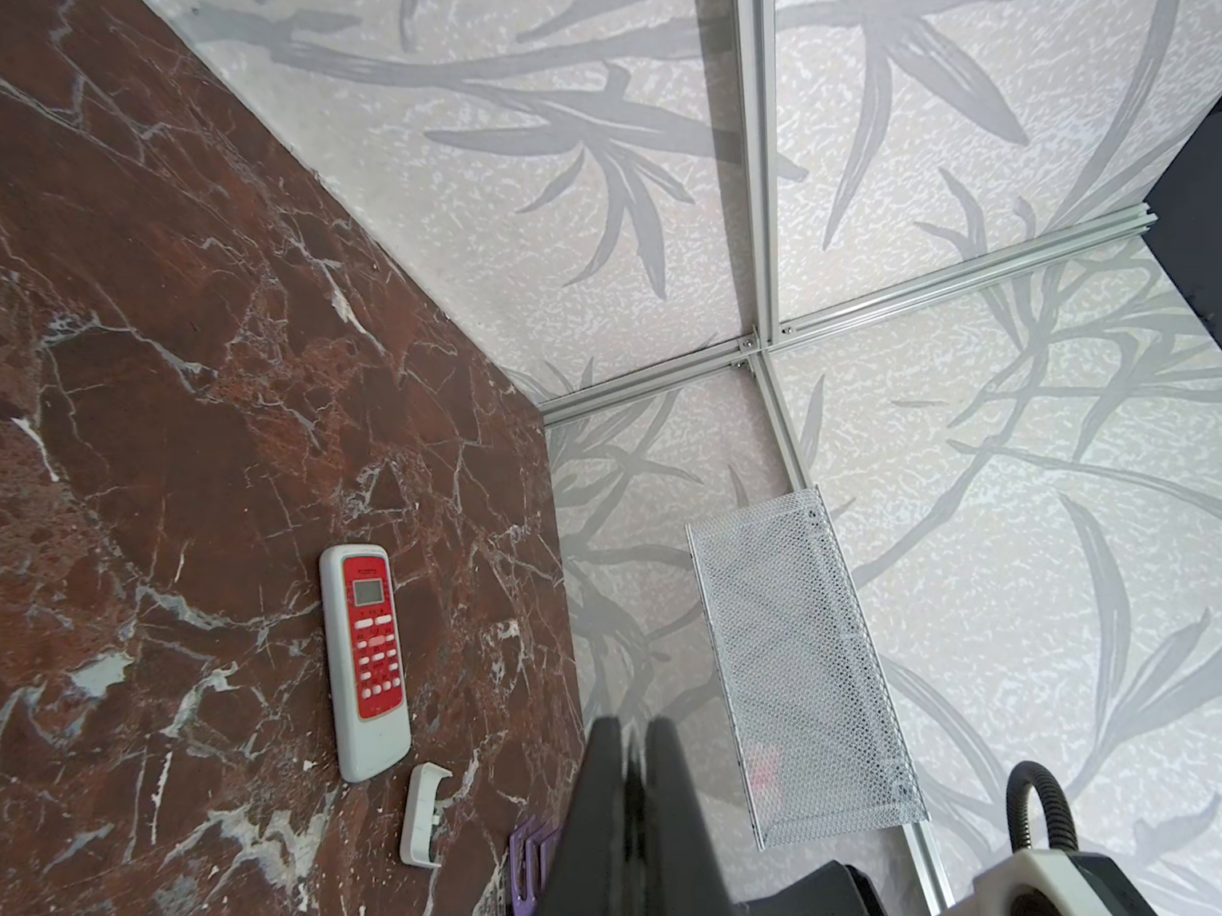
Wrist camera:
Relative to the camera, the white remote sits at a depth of 0.36 m.
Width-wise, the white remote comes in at 0.05 m.
